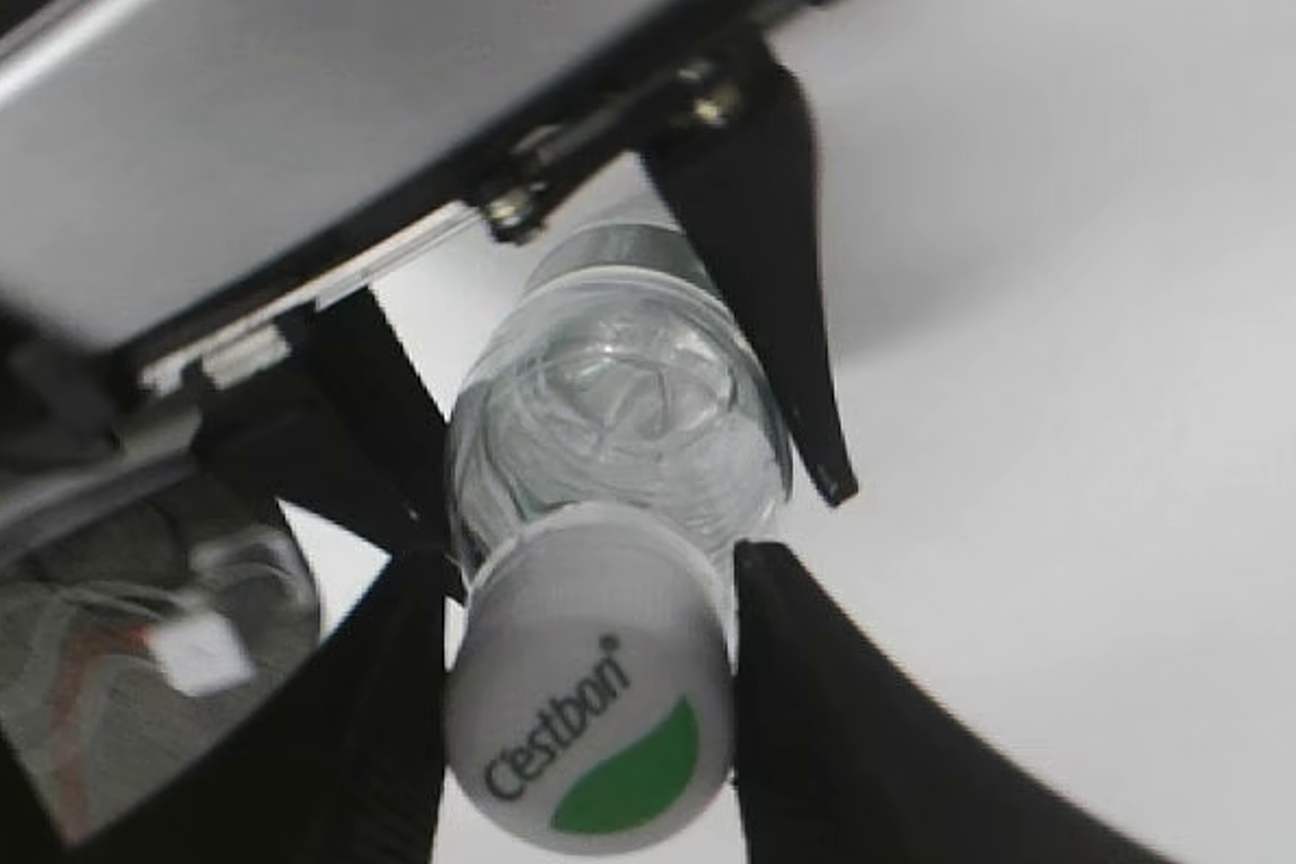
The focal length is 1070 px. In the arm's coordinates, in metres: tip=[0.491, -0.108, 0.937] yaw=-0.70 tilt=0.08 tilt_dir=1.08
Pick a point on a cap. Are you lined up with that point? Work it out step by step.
Cap: pixel (593, 712)
Going straight down, the gripper lands at: (594, 630)
Error right in the picture ≈ 0.000 m
Error up in the picture ≈ 0.001 m
Picture right, in the arm's axes = (cos(yaw), sin(yaw)) = (cos(-0.70), sin(-0.70)) = (0.765, -0.644)
Picture up, in the arm's axes = (-sin(yaw), cos(yaw)) = (0.644, 0.765)
Move = error right × picture right + error up × picture up = 0.000 × (0.765, -0.644) + 0.001 × (0.644, 0.765) = (0.001, 0.001) m
Target = tip + move = (0.491, -0.108) + (0.001, 0.001) = (0.492, -0.107) m
Distance to move = √(0.001² + 0.001²) = 0.001 m
Lined up (within 0.02 m)? 0.001 < 0.02, so yes
